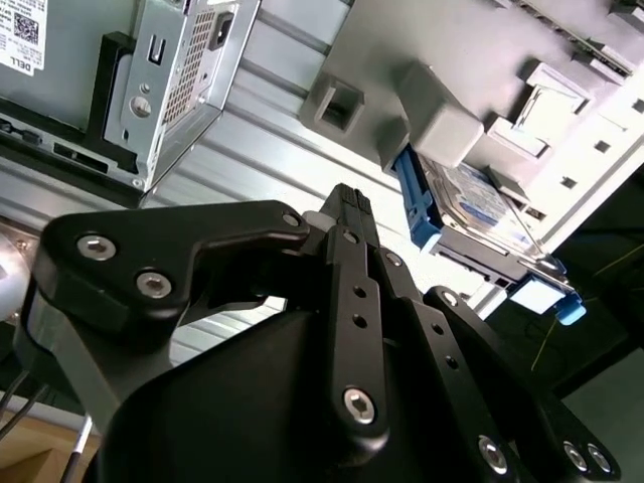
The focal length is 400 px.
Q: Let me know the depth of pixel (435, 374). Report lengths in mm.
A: 80mm
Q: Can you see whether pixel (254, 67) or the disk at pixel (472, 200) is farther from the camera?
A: Pixel (254, 67)
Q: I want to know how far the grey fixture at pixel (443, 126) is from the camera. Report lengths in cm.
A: 20.3cm
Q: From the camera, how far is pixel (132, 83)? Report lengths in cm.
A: 17.2cm
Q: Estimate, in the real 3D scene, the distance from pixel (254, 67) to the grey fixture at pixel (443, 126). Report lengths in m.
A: 0.192m
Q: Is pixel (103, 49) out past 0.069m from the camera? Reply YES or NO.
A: YES
